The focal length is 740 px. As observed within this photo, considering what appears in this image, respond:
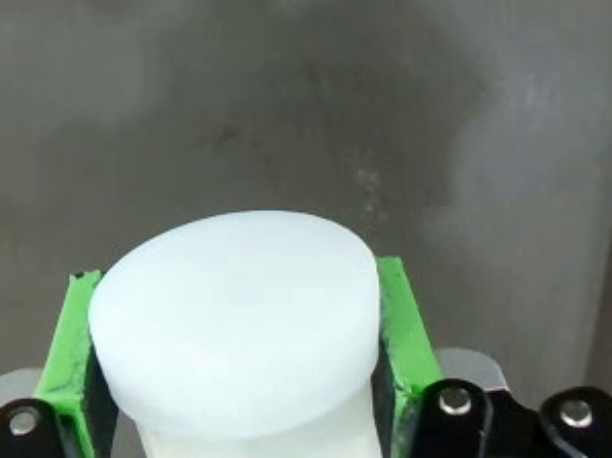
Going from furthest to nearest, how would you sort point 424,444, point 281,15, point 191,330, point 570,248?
1. point 570,248
2. point 281,15
3. point 191,330
4. point 424,444

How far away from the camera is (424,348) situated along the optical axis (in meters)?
0.121

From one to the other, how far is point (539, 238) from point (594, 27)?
0.263ft

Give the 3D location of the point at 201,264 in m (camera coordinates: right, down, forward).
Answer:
(-0.019, 0.007, 0.137)

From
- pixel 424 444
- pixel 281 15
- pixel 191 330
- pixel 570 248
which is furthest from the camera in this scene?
pixel 570 248

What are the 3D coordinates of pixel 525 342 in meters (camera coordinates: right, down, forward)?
(0.087, 0.046, 0.286)

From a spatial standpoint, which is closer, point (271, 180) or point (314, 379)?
point (314, 379)

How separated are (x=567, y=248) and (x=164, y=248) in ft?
0.597

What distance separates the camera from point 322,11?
24.5 centimetres

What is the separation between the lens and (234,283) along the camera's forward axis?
131 millimetres

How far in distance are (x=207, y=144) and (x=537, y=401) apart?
17.1 centimetres

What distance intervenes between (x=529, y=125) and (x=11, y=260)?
0.665ft

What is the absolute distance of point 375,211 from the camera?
0.881 ft

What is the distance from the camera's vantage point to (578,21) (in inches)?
9.65

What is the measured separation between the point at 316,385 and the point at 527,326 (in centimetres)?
18.8

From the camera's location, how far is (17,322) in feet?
0.935

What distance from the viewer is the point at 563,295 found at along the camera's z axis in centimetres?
27.9

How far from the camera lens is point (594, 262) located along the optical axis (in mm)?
275

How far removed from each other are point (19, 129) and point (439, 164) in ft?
0.506

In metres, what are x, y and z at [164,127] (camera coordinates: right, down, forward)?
(-0.050, -0.036, 0.259)

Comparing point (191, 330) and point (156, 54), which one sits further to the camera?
point (156, 54)

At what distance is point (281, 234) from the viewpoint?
145 millimetres

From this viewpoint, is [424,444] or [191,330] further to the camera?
[191,330]
